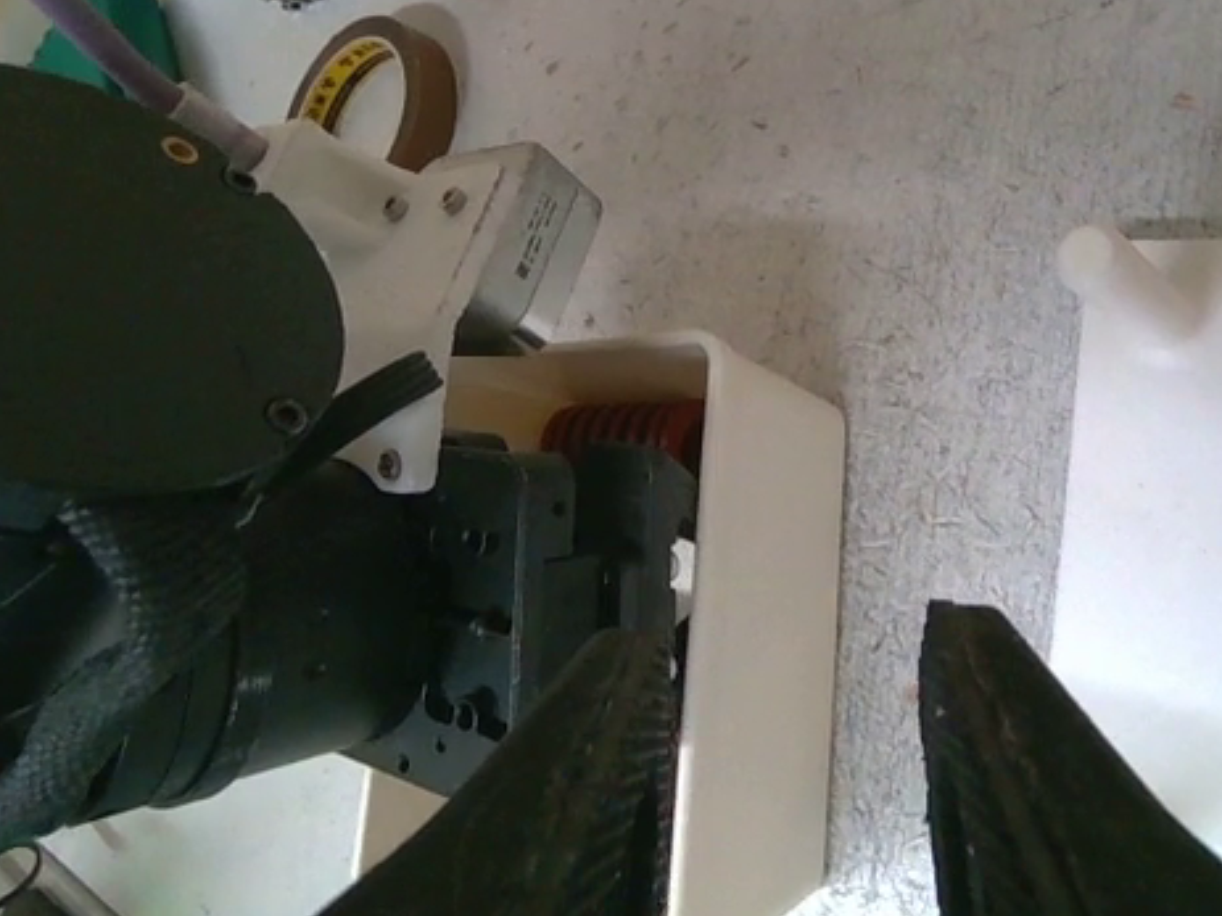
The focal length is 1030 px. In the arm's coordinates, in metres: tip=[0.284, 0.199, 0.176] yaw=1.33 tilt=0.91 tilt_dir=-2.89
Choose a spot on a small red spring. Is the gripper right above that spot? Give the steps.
Small red spring: pixel (671, 426)
Where the gripper would land: (1163, 641)
Offset right in the image ~ -0.121 m
Offset up in the image ~ 0.057 m
Image right, in the arm's axes = (cos(yaw), sin(yaw)) = (cos(1.33), sin(1.33)) = (0.238, 0.971)
Image up, in the arm's axes = (-sin(yaw), cos(yaw)) = (-0.971, 0.238)
Move = offset right * image right + offset up * image up = -0.121 * (0.238, 0.971) + 0.057 * (-0.971, 0.238) = (-0.084, -0.104) m
Target = tip + move = (0.284, 0.199) + (-0.084, -0.104) = (0.200, 0.095) m
Distance to move = sqrt((-0.084)**2 + (-0.104)**2) = 0.134 m
Lined up (within 0.02 m)? 0.134 >= 0.02, so no
